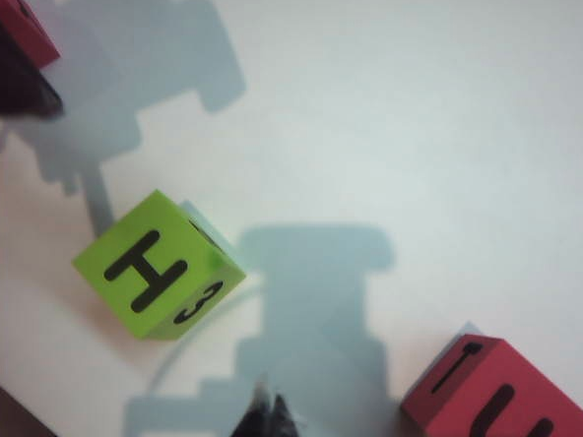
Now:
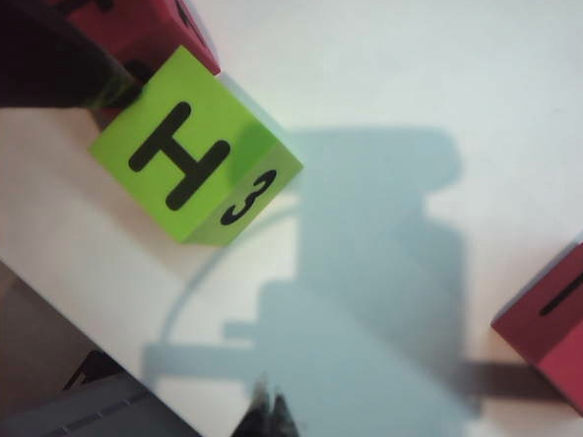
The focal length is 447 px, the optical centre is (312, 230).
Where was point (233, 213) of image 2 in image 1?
[185, 314]
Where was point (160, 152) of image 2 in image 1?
[130, 266]
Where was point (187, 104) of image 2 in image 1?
[157, 232]
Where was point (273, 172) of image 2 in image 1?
[220, 283]
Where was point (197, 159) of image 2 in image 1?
[160, 273]
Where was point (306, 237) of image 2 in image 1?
[249, 333]
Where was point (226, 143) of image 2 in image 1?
[185, 261]
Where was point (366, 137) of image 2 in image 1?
[299, 250]
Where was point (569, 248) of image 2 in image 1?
[455, 339]
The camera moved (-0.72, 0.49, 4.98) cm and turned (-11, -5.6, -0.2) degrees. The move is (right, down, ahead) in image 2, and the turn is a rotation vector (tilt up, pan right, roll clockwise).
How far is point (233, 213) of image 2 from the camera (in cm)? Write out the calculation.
In image 1: (185, 314)
Lens distortion: small
With the camera's turn undone = (185, 314) rotated by (11, 5.6, 0.2) degrees = (233, 226)
Shift in y = 226 − 213 = 13 px
Pixels from centre = 226 − 230 = -4 px
Depth = (focal length × move down − pixels from centre × move ahead) ÷ shift = (447 × 0.49 − (-4) × 4.98) ÷ 13 = (219.03 − (-19.92)) ÷ 13 = 238.95 ÷ 13 = 18.4 cm
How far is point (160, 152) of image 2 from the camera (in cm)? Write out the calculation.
In image 1: (130, 266)
Lens distortion: small
With the camera's turn undone = (130, 266) rotated by (11, 5.6, 0.2) degrees = (179, 180)
Shift in y = 180 − 152 = 28 px
Pixels from centre = 180 − 230 = -50 px
Depth = (focal length × move down − pixels from centre × move ahead) ÷ shift = (447 × 0.49 − (-50) × 4.98) ÷ 28 = (219.03 − (-249)) ÷ 28 = 468.03 ÷ 28 = 16.7 cm
